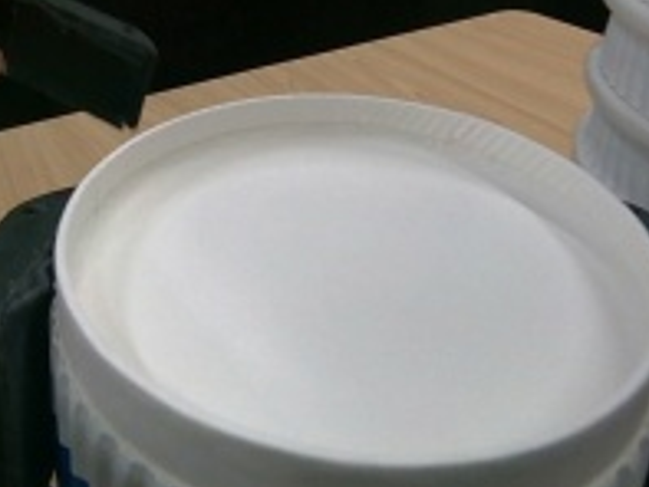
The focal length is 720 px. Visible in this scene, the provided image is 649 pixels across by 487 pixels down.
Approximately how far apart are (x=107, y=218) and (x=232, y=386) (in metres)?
0.025

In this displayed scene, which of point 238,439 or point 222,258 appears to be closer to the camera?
point 238,439

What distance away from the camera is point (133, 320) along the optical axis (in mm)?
67

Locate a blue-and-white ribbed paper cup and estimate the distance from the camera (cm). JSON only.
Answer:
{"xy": [364, 327], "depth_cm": 7.0}

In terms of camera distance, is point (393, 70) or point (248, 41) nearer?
point (393, 70)

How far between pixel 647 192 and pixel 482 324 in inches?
1.40

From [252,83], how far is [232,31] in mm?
855

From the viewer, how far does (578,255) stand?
0.082 m

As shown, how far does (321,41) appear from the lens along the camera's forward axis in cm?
145.4

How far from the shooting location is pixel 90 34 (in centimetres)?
17.6

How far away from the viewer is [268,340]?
68 mm

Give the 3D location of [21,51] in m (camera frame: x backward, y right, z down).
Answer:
(-0.183, -0.082, -0.052)

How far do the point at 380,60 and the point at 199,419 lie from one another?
53.1cm

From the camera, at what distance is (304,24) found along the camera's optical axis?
1.410m

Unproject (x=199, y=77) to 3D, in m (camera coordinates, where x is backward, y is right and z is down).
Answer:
(-1.329, -0.239, -0.316)

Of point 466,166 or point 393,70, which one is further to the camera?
point 393,70

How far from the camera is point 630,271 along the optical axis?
7.7 cm

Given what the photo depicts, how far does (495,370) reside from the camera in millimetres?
68
